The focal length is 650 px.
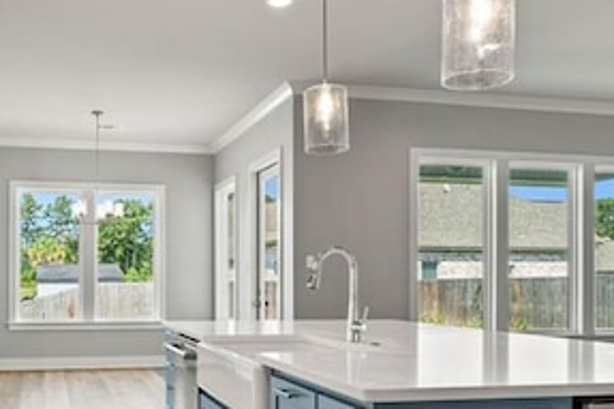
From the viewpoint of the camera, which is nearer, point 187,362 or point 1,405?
point 187,362

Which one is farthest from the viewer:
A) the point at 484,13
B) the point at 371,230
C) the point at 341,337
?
the point at 371,230

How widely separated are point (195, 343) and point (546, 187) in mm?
4657

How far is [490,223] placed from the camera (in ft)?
21.2

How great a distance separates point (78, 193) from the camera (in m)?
7.63

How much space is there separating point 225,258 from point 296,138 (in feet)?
8.27

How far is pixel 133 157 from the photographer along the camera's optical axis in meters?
7.90

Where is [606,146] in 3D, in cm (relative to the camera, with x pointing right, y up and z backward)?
(272, 50, -698)

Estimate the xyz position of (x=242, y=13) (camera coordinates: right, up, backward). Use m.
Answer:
(-0.43, 1.17, -4.20)

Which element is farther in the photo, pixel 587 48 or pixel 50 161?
pixel 50 161

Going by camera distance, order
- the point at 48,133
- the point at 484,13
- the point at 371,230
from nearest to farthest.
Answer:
the point at 484,13
the point at 371,230
the point at 48,133

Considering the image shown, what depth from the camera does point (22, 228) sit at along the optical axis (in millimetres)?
7331

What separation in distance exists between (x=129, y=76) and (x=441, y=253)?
321cm

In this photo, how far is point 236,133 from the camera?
7278 mm

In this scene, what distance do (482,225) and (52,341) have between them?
484 centimetres

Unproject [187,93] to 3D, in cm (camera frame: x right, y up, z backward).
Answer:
(-110, 99, -588)

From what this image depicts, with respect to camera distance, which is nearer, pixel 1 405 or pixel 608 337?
pixel 1 405

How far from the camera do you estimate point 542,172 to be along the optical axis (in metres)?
6.77

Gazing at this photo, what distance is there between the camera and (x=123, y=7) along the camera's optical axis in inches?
155

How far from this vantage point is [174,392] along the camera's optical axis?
355 cm

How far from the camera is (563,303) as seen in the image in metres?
6.76

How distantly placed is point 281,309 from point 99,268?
286 cm

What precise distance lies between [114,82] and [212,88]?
874mm
